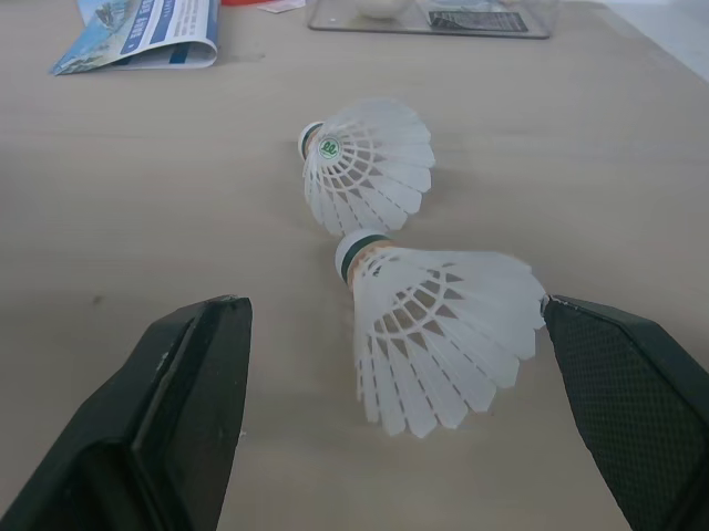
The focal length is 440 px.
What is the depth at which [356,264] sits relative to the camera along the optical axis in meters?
0.144

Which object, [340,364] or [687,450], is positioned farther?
[340,364]

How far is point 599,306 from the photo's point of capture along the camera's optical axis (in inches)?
3.40

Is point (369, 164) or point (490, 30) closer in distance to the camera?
point (369, 164)

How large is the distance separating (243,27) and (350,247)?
33.0 cm

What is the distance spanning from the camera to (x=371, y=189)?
191 mm

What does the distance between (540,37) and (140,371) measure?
428mm

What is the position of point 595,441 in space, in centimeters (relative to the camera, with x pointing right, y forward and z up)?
(4.4, 7.9, -3.2)

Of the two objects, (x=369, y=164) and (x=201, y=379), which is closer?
(x=201, y=379)

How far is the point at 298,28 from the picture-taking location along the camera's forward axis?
15.24 inches

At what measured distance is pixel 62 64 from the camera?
32.6 centimetres

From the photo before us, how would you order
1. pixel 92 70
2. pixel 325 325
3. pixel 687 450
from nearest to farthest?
pixel 687 450 < pixel 325 325 < pixel 92 70

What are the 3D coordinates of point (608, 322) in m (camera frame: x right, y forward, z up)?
(0.045, 0.076, -0.010)

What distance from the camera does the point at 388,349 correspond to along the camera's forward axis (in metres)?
0.126

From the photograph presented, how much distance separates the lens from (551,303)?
3.92 inches

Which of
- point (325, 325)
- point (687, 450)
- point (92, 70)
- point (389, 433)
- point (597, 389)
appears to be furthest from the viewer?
point (92, 70)

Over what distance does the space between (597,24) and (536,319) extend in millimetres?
425

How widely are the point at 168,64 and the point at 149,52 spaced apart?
0.033 metres

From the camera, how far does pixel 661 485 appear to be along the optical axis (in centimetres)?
6.3

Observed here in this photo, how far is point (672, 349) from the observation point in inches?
2.68

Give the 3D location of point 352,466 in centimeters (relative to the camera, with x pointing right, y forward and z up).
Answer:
(-0.1, 11.3, -5.2)

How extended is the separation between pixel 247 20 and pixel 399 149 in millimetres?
297

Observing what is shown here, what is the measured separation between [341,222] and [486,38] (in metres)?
0.285
